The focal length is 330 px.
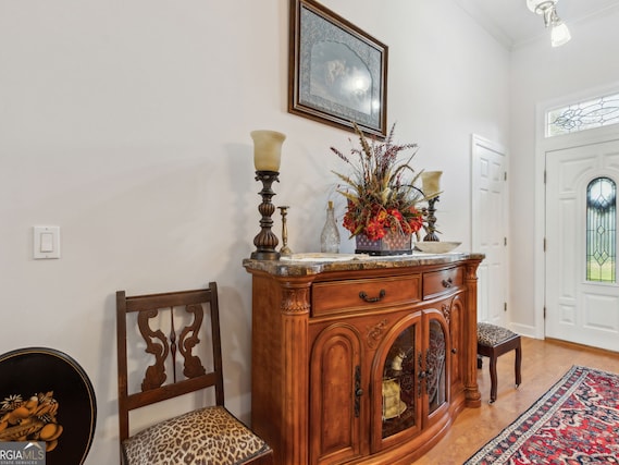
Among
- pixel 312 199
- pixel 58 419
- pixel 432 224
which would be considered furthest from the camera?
pixel 432 224

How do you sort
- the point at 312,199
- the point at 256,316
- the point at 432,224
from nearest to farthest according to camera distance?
the point at 256,316
the point at 312,199
the point at 432,224

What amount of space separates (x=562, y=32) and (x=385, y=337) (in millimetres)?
2526

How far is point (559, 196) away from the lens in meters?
3.44

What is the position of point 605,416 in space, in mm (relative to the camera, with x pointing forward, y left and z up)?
(2012, -1864, -1158)

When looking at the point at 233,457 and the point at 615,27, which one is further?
the point at 615,27

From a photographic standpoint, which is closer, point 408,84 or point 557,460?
point 557,460

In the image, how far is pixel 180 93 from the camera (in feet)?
4.99

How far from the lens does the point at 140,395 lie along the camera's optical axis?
52.6 inches

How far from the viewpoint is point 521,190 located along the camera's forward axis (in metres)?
3.71

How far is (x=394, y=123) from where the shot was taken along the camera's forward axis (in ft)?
8.12

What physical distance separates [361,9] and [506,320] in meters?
3.53

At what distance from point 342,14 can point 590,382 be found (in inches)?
128

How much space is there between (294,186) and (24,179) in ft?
3.76

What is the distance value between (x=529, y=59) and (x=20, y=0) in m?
4.43

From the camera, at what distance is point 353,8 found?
2200mm

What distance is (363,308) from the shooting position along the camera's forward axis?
1.47 m

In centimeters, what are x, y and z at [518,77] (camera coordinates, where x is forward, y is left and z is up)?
(375, -243, 179)

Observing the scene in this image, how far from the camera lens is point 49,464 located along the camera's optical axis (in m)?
1.06

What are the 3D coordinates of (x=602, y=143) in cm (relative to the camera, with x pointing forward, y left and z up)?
(318, -291, 89)

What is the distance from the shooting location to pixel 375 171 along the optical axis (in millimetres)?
1842

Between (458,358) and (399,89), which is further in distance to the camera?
(399,89)

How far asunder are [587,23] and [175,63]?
4.07 m
